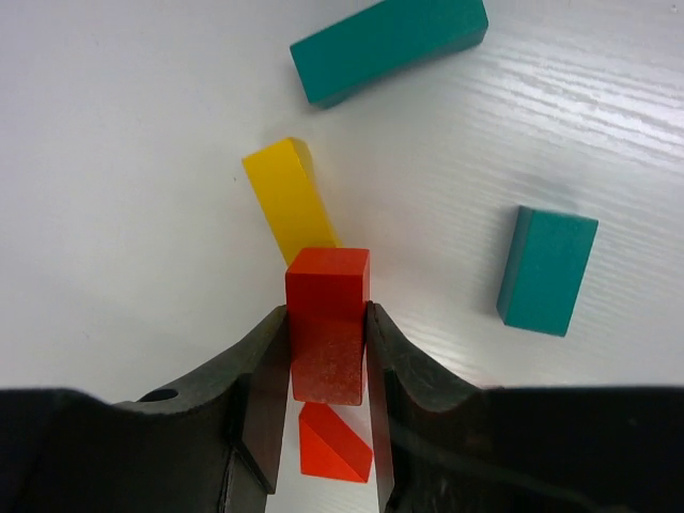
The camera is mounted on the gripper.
**Hit the teal block at <552, 243> from its left side, as seen in the image: would it move toward the picture's middle?**
No.

**In a mirror-image copy of the picture, is the red block at <326, 278> farther left than the teal block at <552, 243>?**
No.

